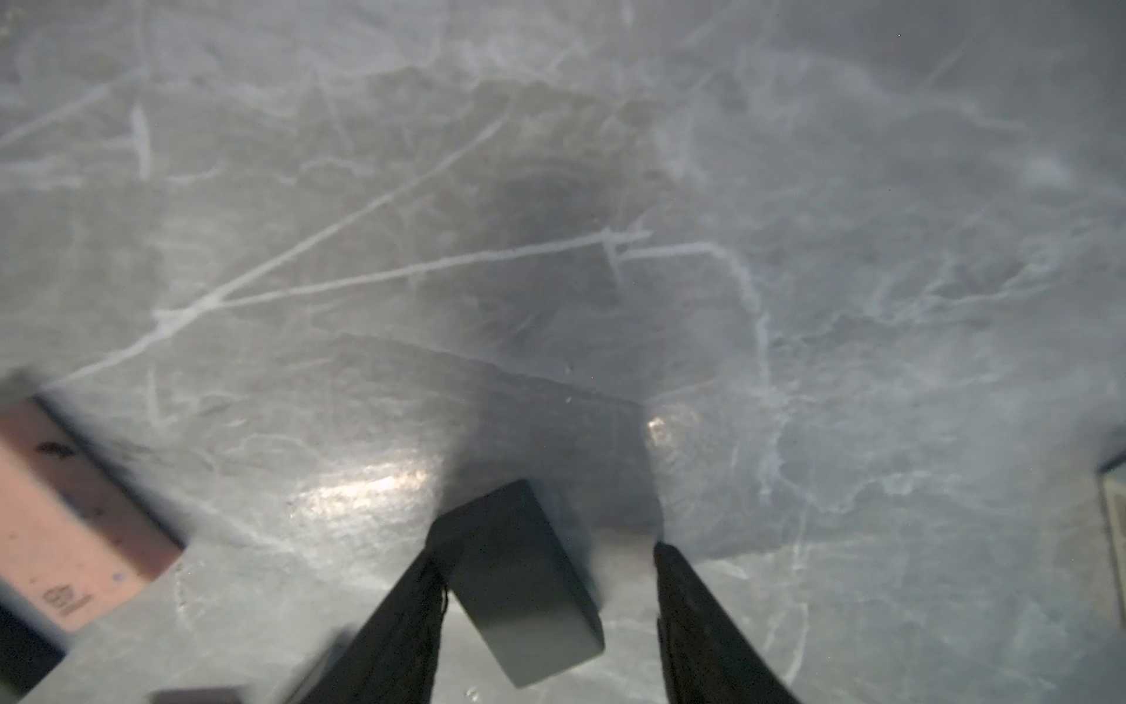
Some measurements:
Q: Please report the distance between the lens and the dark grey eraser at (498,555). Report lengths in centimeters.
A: Estimated at 9 cm.
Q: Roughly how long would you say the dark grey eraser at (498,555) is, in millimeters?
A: Looks like 45 mm.
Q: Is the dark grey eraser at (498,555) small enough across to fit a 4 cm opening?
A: Yep
